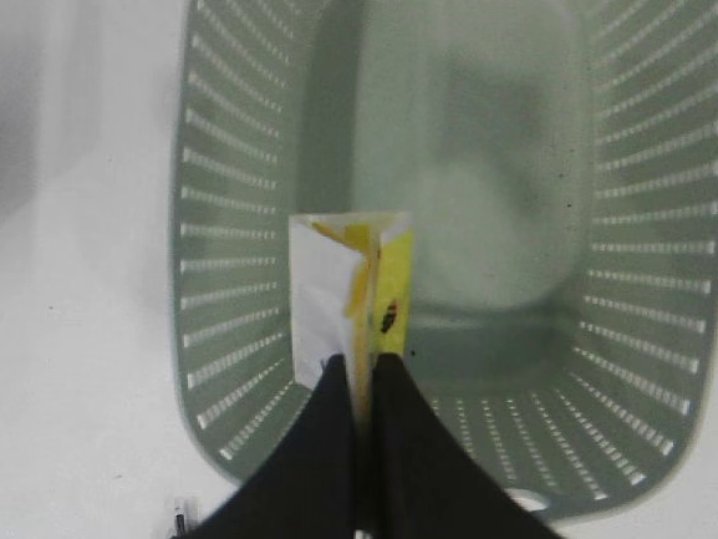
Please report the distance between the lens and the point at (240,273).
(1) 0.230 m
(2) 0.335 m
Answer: (1) 0.230 m
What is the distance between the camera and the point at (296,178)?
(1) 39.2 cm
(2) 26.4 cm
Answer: (2) 26.4 cm
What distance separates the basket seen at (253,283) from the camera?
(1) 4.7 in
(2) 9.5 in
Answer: (2) 9.5 in
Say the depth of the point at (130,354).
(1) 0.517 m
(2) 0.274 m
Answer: (2) 0.274 m
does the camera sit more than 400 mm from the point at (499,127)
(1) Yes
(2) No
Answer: (2) No
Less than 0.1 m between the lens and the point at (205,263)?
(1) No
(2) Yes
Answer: (1) No
